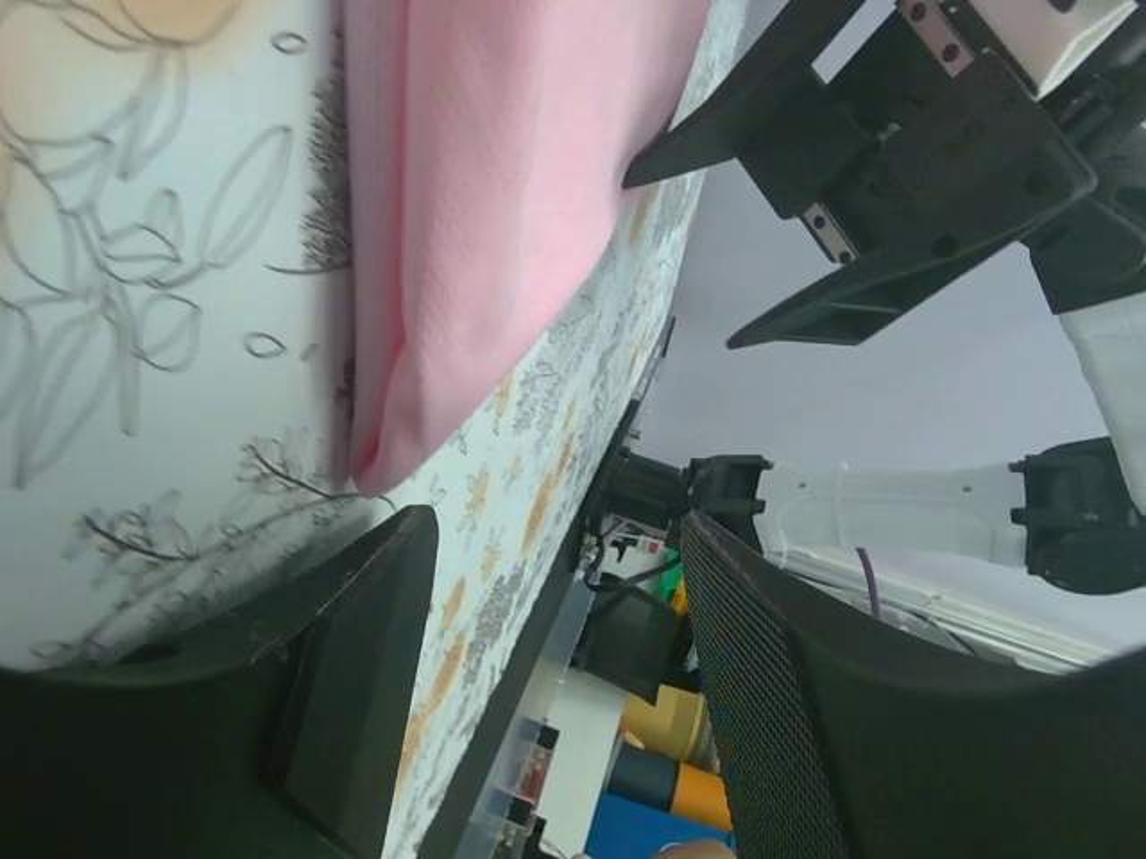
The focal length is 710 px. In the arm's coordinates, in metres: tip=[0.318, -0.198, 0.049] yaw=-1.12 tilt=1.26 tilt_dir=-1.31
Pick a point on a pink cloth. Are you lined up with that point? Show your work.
Pink cloth: pixel (504, 115)
Spot straight below the gripper: (395, 472)
Offset right in the picture ≈ 0.034 m
Offset up in the picture ≈ 0.069 m
Picture right, in the arm's axes = (cos(yaw), sin(yaw)) = (cos(-1.12), sin(-1.12)) = (0.436, -0.900)
Picture up, in the arm's axes = (-sin(yaw), cos(yaw)) = (0.900, 0.436)
Move = offset right × picture right + offset up × picture up = 0.034 × (0.436, -0.900) + 0.069 × (0.900, 0.436) = (0.077, -0.001) m
Goal = tip + move = (0.318, -0.198) + (0.077, -0.001) = (0.395, -0.199) m
Length of the move = √(0.077² + (-0.001)²) = 0.077 m
Lined up (within 0.02 m)? 0.077 ≥ 0.02, so no
